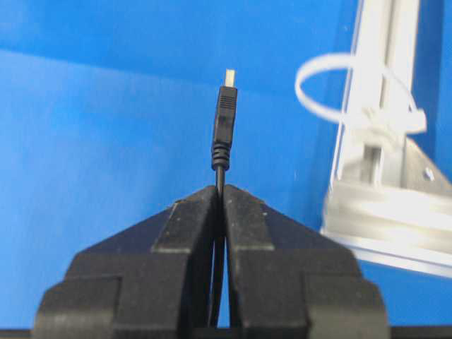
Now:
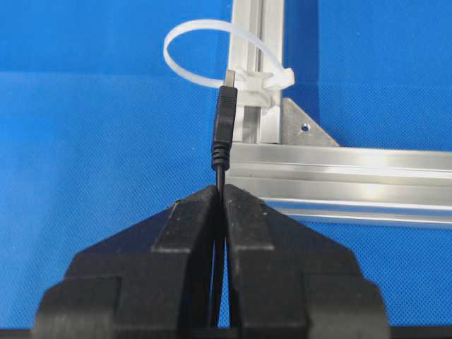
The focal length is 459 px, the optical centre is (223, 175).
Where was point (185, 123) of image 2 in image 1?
[290, 149]
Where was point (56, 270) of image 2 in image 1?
hidden
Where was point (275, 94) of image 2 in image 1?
[400, 136]
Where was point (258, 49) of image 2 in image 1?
[381, 81]
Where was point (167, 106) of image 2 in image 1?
[272, 128]
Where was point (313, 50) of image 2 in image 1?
[434, 85]
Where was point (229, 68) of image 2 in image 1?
[350, 99]
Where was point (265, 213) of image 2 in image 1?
on the gripper
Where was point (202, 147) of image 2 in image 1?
[306, 177]
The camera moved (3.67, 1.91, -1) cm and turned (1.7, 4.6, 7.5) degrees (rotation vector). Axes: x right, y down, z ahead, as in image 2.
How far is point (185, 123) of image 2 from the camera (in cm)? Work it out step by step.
Match in image 1: (290, 149)
Lens distortion: small
Corrected for the turn = (290, 149) rotated by (-1.7, -4.6, -7.5) degrees = (250, 157)
Parallax in x = 250 − 185 = 65 px
Pixels from centre = 250 − 223 = 27 px
Depth = (focal length × move right − pixels from centre × move ahead) ÷ parallax = (459 × 3.67 − 27 × (-1)) ÷ 65 = (1684.53 − (-27)) ÷ 65 = 1711.53 ÷ 65 = 26.3 cm
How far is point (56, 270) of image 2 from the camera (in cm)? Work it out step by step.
Match in image 1: hidden, so can't triangulate
Depth ≈ 23.0 cm
